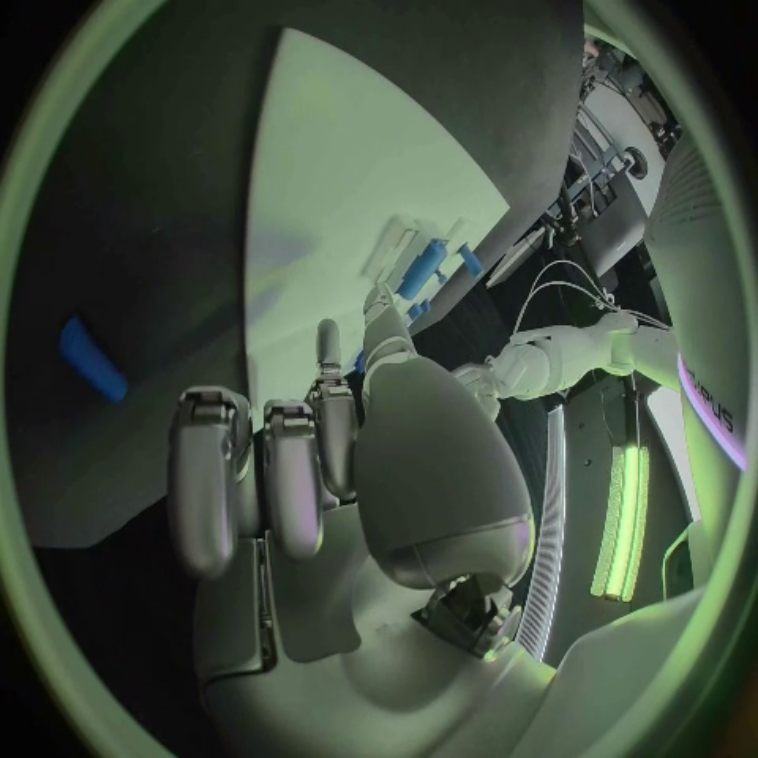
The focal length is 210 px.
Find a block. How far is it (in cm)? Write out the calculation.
Position in the image: (417, 266)
Opposite edges: (399, 295), (446, 242)
Apparent size = sqrt((446 - 399)^2 + (295 - 242)^2) = 71 px
Physical size: about 6.6 cm
Distance = focal length * physical size / apparent size = 210 * 6.6 / 71 = 19.5 cm
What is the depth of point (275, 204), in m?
0.084
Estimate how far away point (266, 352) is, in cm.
18.2
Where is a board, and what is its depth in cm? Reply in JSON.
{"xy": [348, 142], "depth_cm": 7.9}
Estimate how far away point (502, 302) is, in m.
2.238
